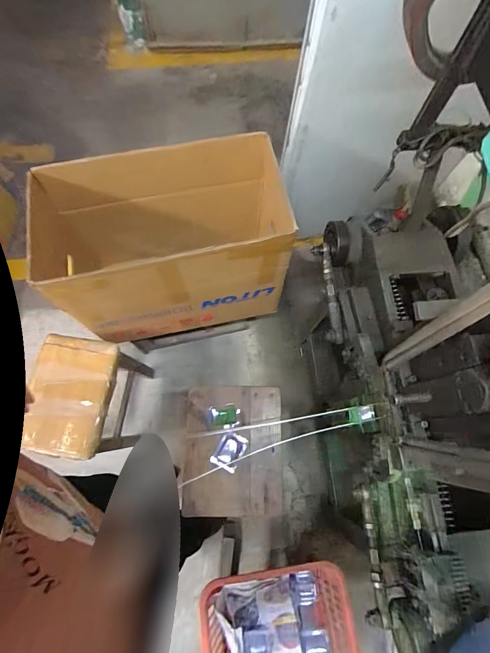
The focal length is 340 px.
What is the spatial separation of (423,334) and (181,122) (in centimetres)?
193.9

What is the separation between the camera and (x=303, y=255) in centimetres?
165.4

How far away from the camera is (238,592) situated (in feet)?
2.928

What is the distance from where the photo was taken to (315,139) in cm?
111.0

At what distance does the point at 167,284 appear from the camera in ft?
2.786

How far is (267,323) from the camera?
1.567 meters

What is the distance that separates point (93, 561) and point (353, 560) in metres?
1.049

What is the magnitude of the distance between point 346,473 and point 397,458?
73.3cm

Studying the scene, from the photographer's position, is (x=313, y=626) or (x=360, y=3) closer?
(x=360, y=3)

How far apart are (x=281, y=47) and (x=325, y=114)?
1.354 meters

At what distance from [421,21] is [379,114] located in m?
0.518

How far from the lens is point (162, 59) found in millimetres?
1923

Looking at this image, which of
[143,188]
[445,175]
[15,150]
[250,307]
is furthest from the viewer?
[15,150]

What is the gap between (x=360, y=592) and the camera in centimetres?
115.7

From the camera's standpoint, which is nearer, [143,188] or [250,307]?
[143,188]

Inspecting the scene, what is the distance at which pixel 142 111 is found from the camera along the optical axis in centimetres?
187.6

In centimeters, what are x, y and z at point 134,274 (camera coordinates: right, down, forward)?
(-25.2, -11.8, 76.4)

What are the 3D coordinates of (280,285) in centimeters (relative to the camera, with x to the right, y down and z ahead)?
(10.8, -12.5, 101.5)

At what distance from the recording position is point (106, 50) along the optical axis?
6.165ft

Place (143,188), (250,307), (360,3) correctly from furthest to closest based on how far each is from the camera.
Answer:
(250,307)
(143,188)
(360,3)

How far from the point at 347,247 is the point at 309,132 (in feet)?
1.475

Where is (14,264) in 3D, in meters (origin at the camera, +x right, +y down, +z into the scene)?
(-1.023, -0.277, 1.495)

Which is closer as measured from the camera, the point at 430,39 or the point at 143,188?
the point at 430,39
